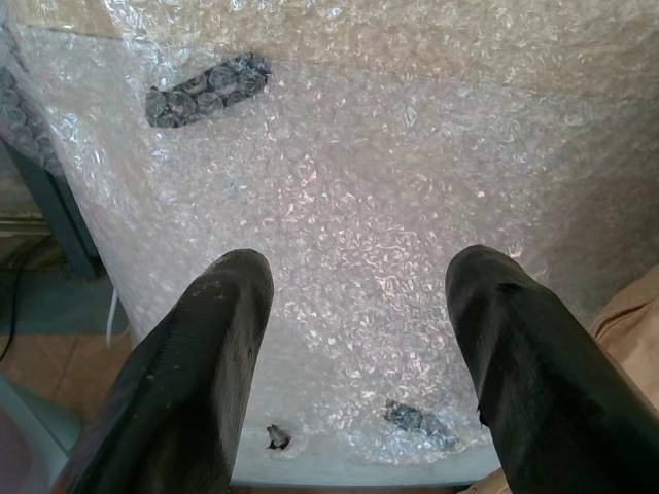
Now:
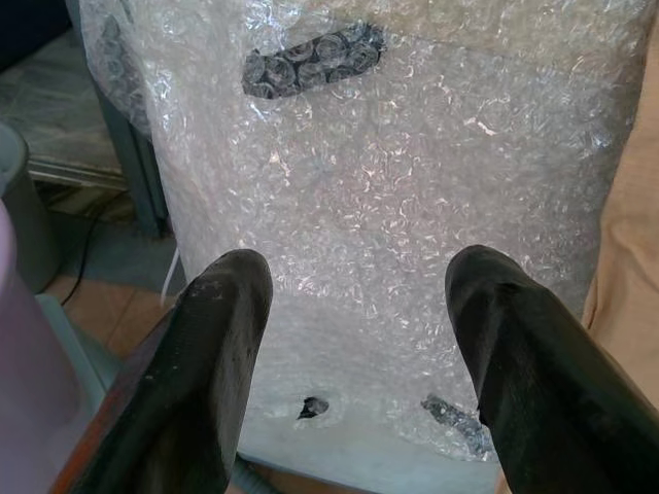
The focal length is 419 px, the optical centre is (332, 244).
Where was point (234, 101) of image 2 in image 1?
[142, 134]
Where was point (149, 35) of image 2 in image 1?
[47, 82]
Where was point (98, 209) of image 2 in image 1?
[21, 258]
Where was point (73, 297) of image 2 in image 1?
[7, 356]
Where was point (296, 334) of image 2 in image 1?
hidden
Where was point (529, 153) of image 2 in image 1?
[409, 145]
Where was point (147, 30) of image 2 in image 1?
[45, 78]
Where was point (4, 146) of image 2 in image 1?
out of view
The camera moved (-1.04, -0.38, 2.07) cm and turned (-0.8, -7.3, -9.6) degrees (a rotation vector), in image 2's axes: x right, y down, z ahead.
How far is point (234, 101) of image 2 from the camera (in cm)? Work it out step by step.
Match in image 1: (142, 134)
Lens distortion: small
With the camera's turn undone = (142, 134) rotated by (0.8, 7.3, 9.6) degrees = (222, 108)
Parallax in x = 222 - 234 = -12 px
Pixels from centre = 222 - 332 = -110 px
Depth = (focal length * move right - pixels from centre * move ahead) / parallax = (419 * (-1.04) - (-110) * 2.07) / (-12) = (-435.76 - (-227.7)) / (-12) = -208.06 / (-12) = 17.3 cm
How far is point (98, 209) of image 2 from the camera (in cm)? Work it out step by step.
Match in image 1: (21, 258)
Lens distortion: small
With the camera's turn undone = (21, 258) rotated by (0.8, 7.3, 9.6) degrees = (99, 208)
Parallax in x = 99 - 98 = 1 px, too small to triangulate
Depth by eye ≈ 105.4 cm
